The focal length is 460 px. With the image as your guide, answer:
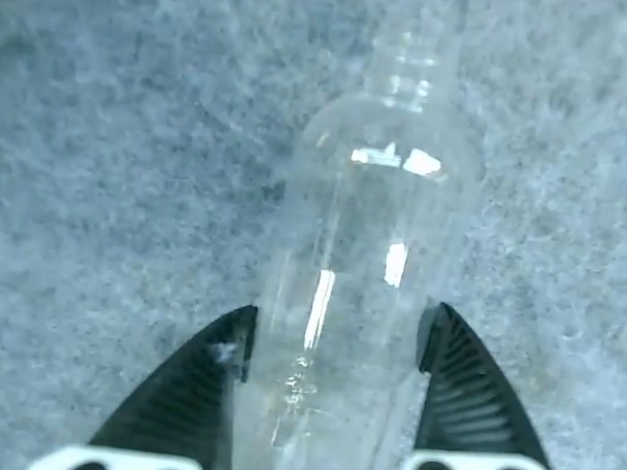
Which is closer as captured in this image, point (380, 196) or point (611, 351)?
point (380, 196)

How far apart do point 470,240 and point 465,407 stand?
60 millimetres

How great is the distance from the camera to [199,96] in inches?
4.81

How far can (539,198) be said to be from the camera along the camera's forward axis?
5.31 inches

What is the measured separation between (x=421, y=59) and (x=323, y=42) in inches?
1.04

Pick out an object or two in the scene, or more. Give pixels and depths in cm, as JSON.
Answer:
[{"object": "uncapped bottle", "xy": [385, 221], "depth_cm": 12.5}]

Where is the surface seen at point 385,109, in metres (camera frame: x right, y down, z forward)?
(0.019, -0.033, 0.120)

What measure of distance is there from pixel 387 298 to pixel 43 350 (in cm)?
10.1

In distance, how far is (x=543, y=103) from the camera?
128 millimetres

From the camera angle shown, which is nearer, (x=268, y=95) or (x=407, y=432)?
(x=268, y=95)

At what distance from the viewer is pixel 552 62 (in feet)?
0.412

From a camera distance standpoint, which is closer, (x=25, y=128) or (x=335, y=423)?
(x=25, y=128)

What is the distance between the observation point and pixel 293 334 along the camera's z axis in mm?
135

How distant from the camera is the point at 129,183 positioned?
0.416 ft

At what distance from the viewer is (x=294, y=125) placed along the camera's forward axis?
0.411ft

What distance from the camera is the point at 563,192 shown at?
0.442ft

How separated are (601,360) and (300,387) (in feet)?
0.323

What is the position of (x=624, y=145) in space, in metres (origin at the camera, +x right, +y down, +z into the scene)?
(0.090, -0.026, 0.133)
